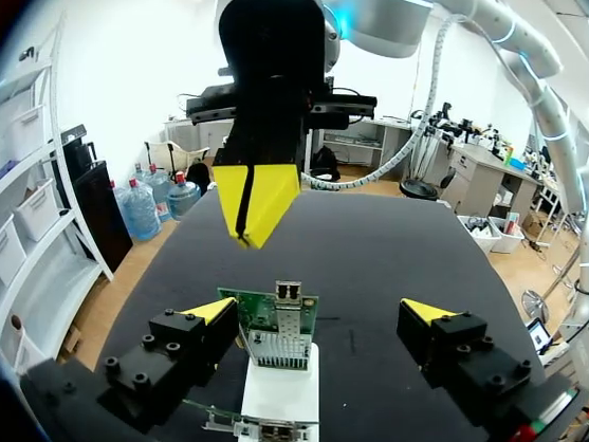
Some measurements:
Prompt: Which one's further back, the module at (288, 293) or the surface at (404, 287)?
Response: The surface at (404, 287).

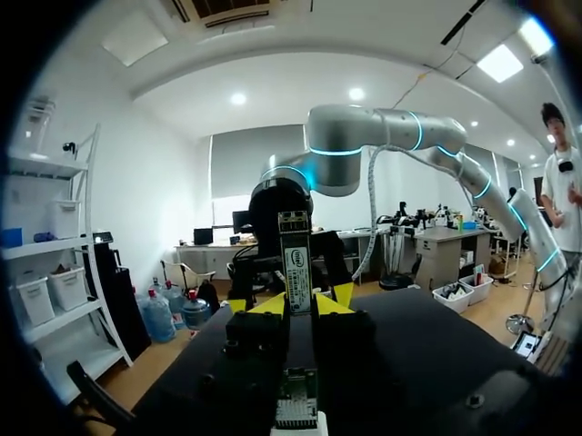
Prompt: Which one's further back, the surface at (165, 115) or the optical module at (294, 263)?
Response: The surface at (165, 115).

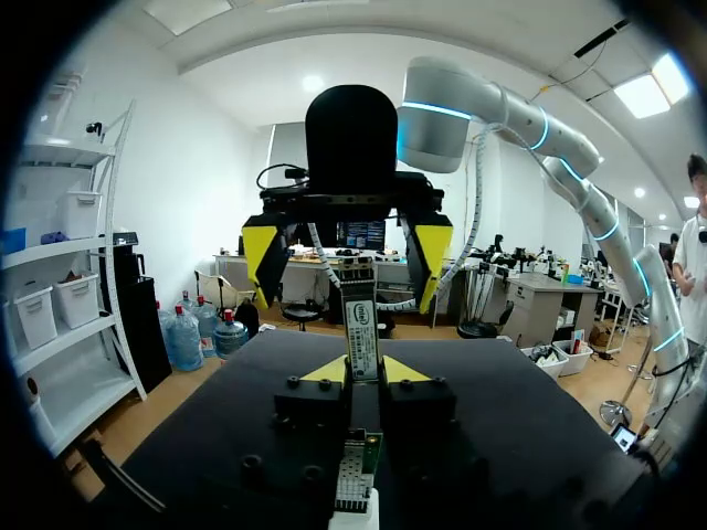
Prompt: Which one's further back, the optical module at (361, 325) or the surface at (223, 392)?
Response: The surface at (223, 392).

